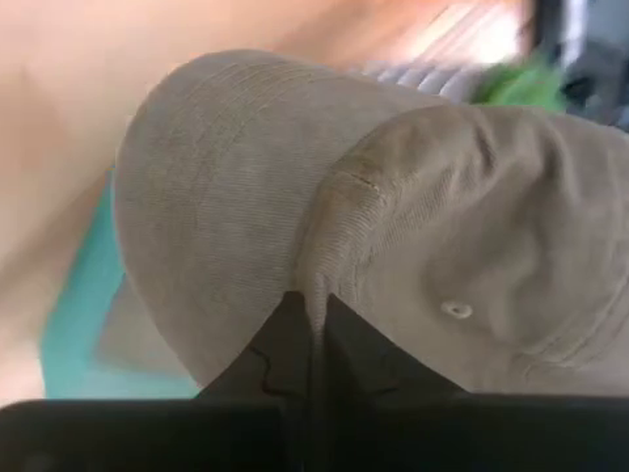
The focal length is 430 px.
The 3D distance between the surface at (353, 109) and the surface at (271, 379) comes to 9.4 cm.
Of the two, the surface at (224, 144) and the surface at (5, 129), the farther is the surface at (5, 129).
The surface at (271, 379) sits 6.3 cm from the camera.
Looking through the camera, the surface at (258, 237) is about 11.6 cm away.
